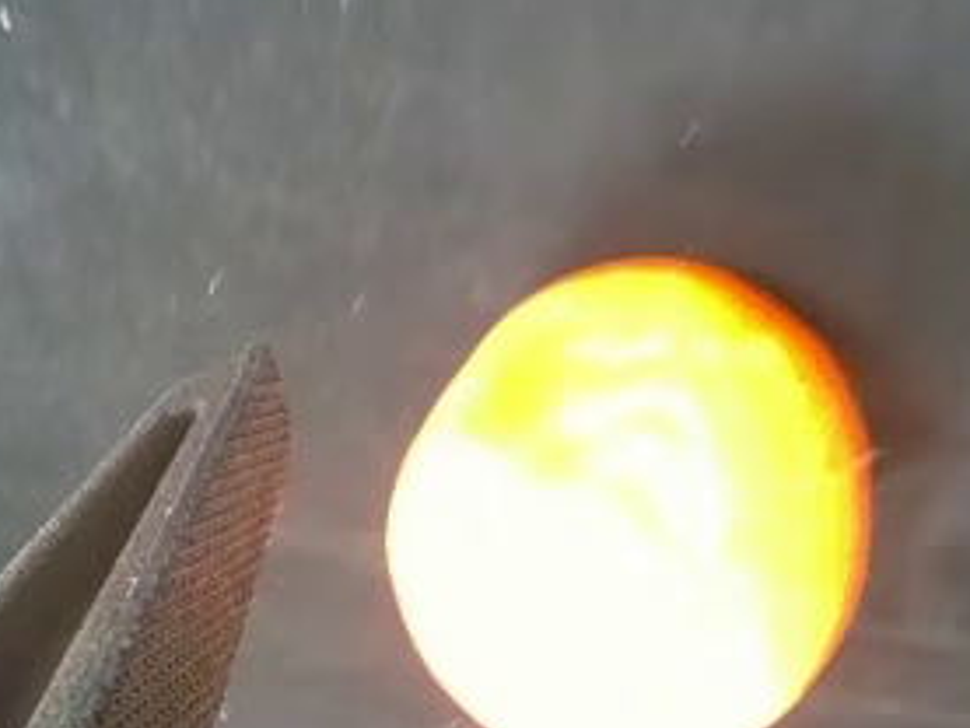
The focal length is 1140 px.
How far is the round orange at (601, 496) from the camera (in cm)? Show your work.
True size ≈ 6.9 cm
Opposite edges: (443, 395), (839, 647)
Apparent size = sqrt((839 - 443)^2 + (647 - 395)^2) = 469 px
Distance from the camera = focal length * true size / apparent size = 1140 * 6.9 / 469 = 16.8 cm
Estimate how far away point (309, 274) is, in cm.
21.1
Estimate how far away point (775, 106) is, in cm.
17.5
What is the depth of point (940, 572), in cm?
22.1
